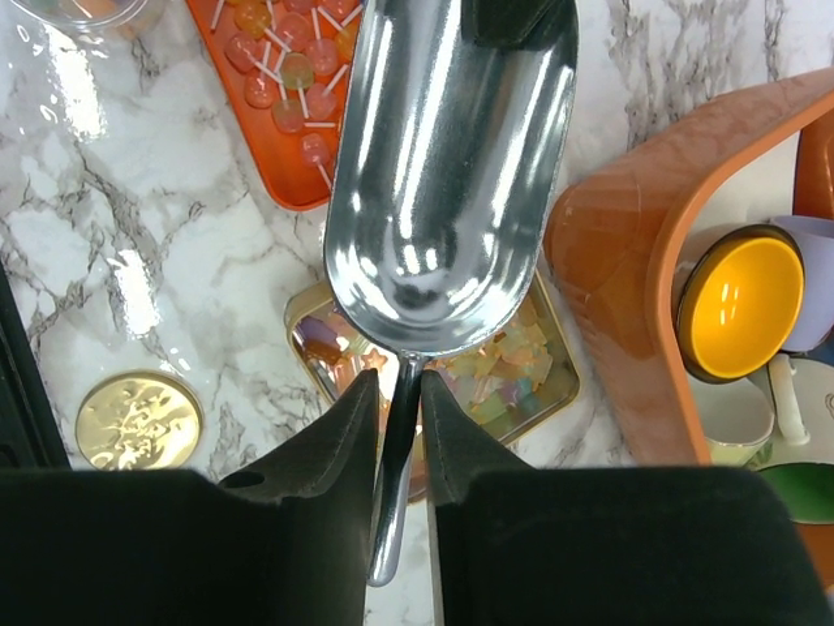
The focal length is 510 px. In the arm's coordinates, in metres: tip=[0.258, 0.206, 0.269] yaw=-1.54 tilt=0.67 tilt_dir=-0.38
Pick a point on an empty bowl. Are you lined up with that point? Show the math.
Empty bowl: at (743, 307)
Going straight down, the gripper lands at: (399, 383)
Error right in the image ≈ 0.340 m
Error up in the image ≈ -0.046 m (measured in the arm's xy plane; from this camera angle, the point appears above the landing spot)
Image right, in the arm's axes = (cos(yaw), sin(yaw)) = (cos(-1.54), sin(-1.54)) = (0.031, -1.000)
Image up, in the arm's axes = (-sin(yaw), cos(yaw)) = (1.000, 0.031)
Move = error right * image right + error up * image up = 0.340 * (0.031, -1.000) + (-0.046) * (1.000, 0.031) = (-0.035, -0.341) m
Target = tip + move = (0.258, 0.206) + (-0.035, -0.341) = (0.223, -0.135) m
Length of the move = sqrt((-0.035)^2 + (-0.341)^2) = 0.343 m
Lined up (within 0.02 m)? 0.343 >= 0.02, so no
